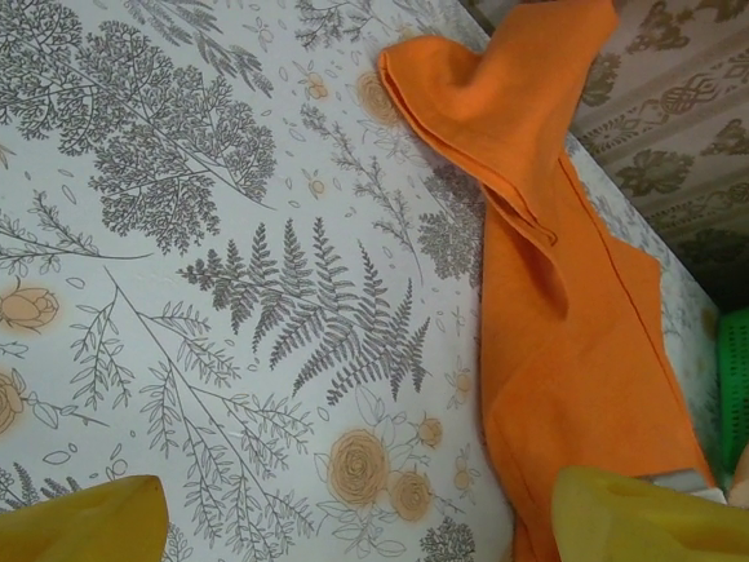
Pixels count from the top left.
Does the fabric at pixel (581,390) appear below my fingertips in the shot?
No.

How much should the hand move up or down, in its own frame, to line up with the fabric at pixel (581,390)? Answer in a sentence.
It's 161 mm down.

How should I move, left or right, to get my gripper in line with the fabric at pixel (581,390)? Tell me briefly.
Looks like right.

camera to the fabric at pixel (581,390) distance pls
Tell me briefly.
Approximately 401 mm.

